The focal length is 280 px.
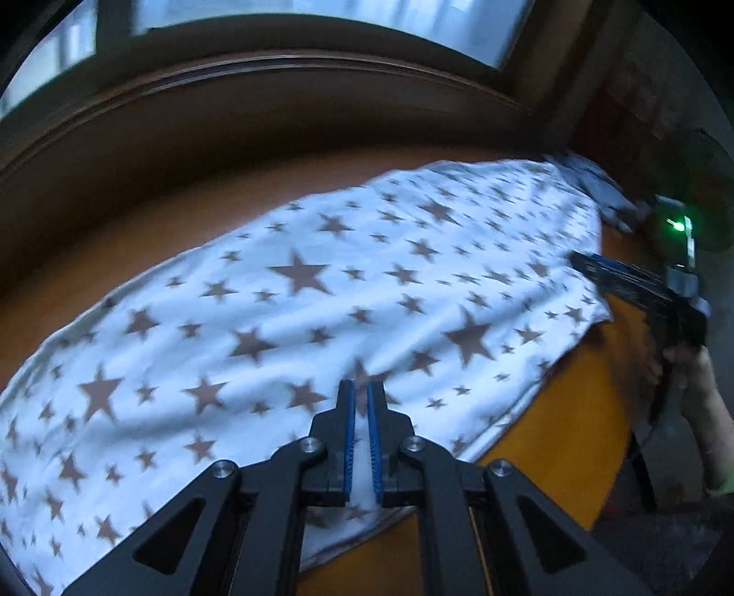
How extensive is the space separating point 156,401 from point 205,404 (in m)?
0.032

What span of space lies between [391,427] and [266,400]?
0.236 feet

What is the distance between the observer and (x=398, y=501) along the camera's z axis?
2.69 inches

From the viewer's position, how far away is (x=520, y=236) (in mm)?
248

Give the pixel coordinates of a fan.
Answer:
(707,193)

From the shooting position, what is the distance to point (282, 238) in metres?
0.185

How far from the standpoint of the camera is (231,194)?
0.721ft

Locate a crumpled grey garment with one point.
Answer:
(592,184)

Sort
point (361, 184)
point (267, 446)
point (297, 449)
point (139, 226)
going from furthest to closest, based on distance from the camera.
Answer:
point (361, 184)
point (139, 226)
point (267, 446)
point (297, 449)

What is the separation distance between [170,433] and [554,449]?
24.2cm

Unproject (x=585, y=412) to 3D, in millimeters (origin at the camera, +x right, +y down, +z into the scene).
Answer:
(177, 83, 163)

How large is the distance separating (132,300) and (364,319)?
0.512ft

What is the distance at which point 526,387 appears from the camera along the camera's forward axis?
158 millimetres

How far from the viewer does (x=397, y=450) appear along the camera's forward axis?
3.23 inches

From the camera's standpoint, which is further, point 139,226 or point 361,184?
point 361,184

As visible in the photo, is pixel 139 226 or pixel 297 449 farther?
pixel 139 226

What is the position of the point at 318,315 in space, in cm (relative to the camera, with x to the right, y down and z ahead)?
(-2.6, 0.3, 15.9)

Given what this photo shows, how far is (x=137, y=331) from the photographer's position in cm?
13.2

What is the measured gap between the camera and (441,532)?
4.7 centimetres
